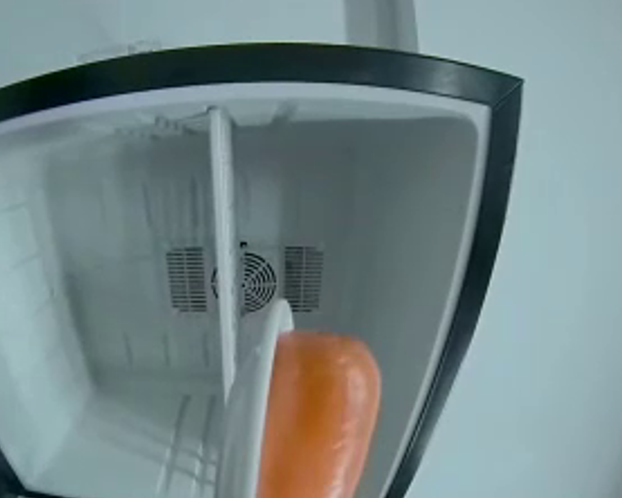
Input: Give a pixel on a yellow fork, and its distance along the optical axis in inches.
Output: yellow fork not visible
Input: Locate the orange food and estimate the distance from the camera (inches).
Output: (313,425), 4.1 inches
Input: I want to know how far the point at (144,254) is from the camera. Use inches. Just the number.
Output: 15.7
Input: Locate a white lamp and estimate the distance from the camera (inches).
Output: white lamp not visible
